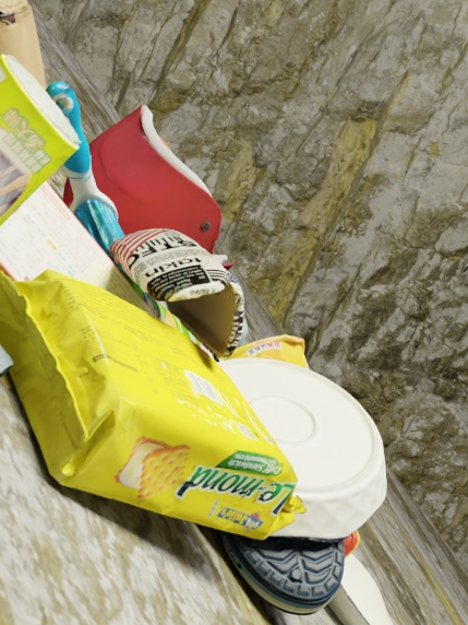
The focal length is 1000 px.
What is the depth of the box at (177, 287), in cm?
79.0
